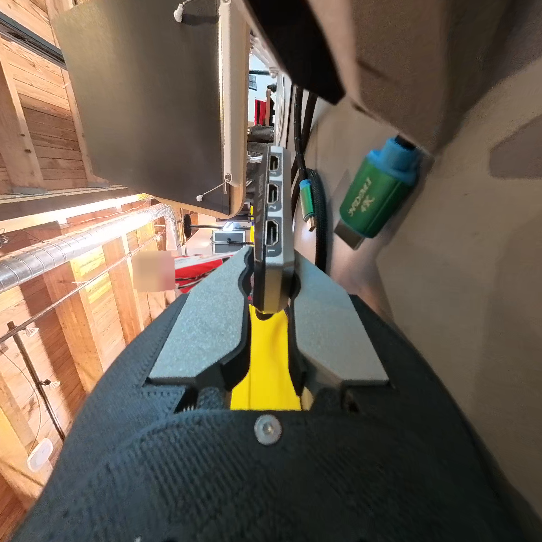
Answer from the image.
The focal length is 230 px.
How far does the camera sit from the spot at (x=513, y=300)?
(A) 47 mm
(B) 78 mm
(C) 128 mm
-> (A)
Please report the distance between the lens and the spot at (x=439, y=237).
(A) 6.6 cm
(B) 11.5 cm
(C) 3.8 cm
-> (A)
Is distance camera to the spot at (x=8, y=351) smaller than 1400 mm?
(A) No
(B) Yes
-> (A)
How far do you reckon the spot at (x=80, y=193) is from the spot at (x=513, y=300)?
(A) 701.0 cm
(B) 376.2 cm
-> (B)
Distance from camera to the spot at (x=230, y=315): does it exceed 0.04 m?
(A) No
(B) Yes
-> (B)
